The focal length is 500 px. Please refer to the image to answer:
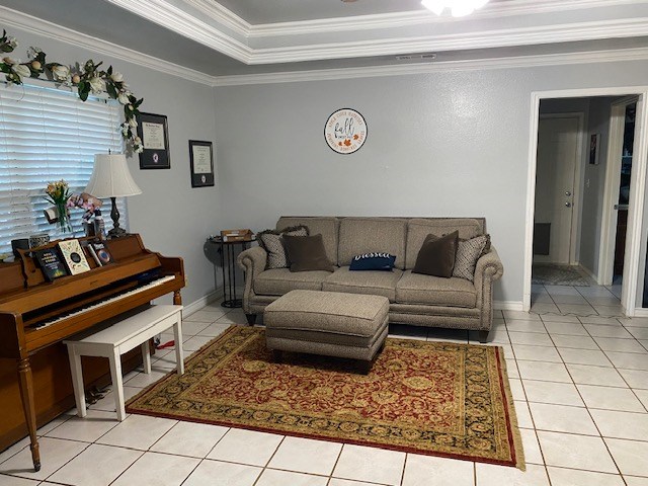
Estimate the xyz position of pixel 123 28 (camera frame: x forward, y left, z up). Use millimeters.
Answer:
(3389, 1361, 1450)

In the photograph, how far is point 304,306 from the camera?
354 cm

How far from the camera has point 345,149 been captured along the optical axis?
5.11m

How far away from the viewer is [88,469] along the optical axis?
98.6 inches

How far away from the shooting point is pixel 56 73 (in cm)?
323

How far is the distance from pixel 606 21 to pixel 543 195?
3.40 metres

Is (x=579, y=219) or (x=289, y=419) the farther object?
(x=579, y=219)

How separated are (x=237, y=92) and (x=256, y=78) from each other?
10.8 inches

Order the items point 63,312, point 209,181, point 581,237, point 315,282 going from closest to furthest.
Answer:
point 63,312 → point 315,282 → point 209,181 → point 581,237

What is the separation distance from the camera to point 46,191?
3.31 m

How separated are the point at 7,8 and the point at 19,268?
155cm

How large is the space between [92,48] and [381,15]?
7.48ft

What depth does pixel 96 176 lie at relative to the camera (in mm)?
3432

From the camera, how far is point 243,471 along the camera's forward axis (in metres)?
2.46

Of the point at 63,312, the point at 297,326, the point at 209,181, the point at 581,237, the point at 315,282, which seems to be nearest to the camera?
the point at 63,312

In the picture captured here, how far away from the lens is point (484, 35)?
13.2 ft

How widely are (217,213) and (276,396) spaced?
9.16ft

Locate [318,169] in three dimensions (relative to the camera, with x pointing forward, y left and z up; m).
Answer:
(5.23, 0.06, 0.77)

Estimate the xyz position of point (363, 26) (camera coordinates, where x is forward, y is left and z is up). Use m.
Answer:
(4.29, -0.34, 1.85)

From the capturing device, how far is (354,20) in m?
4.26

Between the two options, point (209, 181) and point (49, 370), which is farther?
point (209, 181)

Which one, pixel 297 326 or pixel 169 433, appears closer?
pixel 169 433

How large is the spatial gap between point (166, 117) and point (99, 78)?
0.96m
